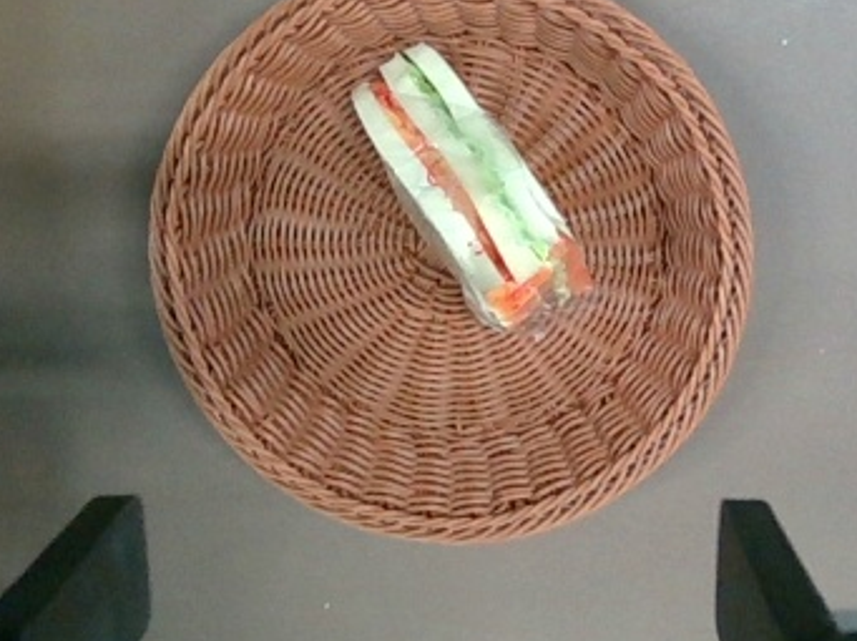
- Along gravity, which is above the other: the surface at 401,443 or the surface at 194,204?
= surface at 194,204
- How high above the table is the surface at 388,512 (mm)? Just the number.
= 52
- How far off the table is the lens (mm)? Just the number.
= 517
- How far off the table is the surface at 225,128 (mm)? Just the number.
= 41
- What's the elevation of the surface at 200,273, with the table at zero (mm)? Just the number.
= 37
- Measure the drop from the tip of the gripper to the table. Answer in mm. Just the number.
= 366
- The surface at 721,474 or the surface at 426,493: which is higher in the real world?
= surface at 426,493
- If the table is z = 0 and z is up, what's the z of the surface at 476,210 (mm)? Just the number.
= 111
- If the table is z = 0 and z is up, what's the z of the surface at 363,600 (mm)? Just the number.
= 0
